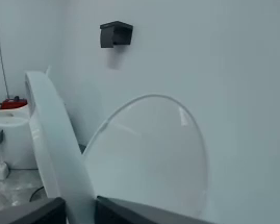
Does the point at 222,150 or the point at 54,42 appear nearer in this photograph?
the point at 222,150

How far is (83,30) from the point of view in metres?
1.162

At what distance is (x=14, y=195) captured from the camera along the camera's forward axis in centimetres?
69.8

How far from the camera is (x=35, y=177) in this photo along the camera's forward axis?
0.919 metres

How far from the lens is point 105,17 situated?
0.944m

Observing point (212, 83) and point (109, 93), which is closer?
point (212, 83)

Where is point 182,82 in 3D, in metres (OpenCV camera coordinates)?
(0.162, -0.108, 0.617)

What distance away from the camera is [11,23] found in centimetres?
111.9

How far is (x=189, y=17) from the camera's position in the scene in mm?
572

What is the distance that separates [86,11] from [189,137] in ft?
4.348

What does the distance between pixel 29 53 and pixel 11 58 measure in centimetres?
19.8

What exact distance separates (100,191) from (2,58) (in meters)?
1.678

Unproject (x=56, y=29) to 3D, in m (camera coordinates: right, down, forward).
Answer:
(-0.853, -0.943, 1.459)

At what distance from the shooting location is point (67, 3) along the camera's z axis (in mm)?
1438

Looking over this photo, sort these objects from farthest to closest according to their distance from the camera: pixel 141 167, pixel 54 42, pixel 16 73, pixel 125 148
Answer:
pixel 54 42 > pixel 16 73 > pixel 125 148 > pixel 141 167

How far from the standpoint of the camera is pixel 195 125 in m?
0.264

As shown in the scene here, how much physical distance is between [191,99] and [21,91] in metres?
1.649
